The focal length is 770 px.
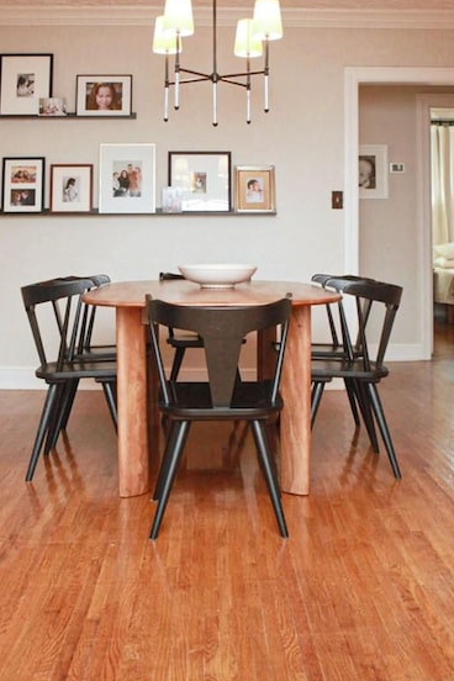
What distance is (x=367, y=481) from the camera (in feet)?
10.2

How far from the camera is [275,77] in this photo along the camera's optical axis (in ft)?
16.2

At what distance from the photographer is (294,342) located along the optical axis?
9.80ft

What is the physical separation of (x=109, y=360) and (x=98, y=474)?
499mm

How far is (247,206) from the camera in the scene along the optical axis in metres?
5.00

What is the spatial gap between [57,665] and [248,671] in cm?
43

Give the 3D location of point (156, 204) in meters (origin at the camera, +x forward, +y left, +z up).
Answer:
(4.99, 0.47, 0.90)

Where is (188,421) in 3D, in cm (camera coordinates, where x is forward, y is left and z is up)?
(261, 13, -26)

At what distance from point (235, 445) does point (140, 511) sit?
91 centimetres

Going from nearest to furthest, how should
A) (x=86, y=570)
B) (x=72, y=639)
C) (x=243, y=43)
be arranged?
(x=72, y=639), (x=86, y=570), (x=243, y=43)

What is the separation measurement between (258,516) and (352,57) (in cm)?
339

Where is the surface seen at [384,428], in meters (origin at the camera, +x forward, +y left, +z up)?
(3.18, -0.64, -0.35)

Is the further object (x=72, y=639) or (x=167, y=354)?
(x=167, y=354)

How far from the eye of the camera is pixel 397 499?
9.54 ft

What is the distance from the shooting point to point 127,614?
203 centimetres

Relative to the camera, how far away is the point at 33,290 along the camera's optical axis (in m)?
3.17

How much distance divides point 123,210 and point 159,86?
2.77 feet

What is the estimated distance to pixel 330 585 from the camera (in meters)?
2.20

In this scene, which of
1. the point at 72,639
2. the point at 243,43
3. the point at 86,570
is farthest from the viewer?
the point at 243,43

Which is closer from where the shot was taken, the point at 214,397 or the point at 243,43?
the point at 214,397

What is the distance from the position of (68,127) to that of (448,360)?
11.6 feet

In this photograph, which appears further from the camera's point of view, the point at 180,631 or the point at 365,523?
the point at 365,523

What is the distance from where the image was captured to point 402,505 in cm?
284
